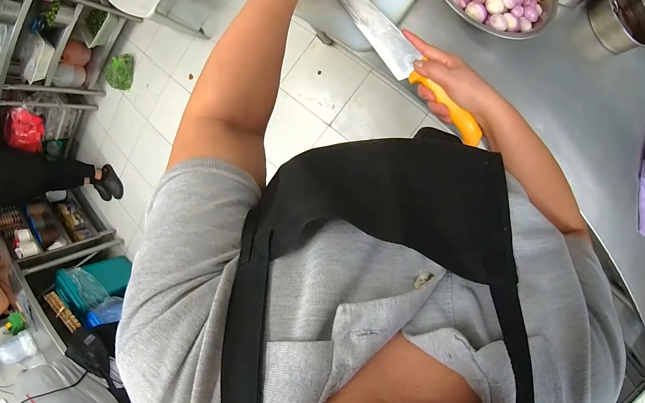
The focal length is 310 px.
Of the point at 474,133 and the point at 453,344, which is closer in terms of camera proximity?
the point at 453,344

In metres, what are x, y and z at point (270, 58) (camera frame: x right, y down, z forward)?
(-0.054, -0.155, 0.303)

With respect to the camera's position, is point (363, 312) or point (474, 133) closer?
point (363, 312)

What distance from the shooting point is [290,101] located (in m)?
1.311

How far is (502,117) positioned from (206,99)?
13.41 inches

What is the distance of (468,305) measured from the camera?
0.540ft

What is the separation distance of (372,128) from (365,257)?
1.099m

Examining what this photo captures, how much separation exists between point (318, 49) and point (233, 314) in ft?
4.205

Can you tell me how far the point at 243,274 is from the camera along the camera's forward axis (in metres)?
0.181

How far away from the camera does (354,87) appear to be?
120.6cm

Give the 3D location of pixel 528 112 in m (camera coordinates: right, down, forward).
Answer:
(0.328, -0.129, 0.386)

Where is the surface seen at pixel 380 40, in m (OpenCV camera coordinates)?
(0.087, -0.223, 0.384)

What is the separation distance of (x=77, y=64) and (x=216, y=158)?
1.842 meters

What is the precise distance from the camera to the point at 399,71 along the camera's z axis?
0.386m

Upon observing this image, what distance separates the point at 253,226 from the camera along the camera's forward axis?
21.6 cm

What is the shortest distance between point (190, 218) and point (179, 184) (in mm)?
42

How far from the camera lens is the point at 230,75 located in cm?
27.8

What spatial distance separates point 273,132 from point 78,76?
4.363 feet

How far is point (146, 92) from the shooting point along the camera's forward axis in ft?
4.925

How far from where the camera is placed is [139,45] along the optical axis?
1.433 meters
